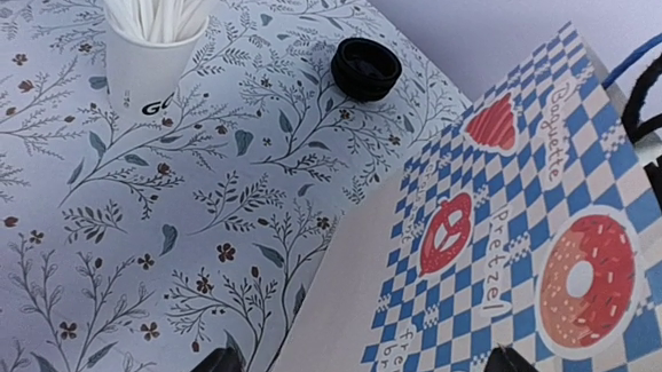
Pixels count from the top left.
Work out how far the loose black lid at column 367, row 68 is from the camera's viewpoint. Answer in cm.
approximately 51.5 cm
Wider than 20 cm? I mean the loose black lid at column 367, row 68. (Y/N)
N
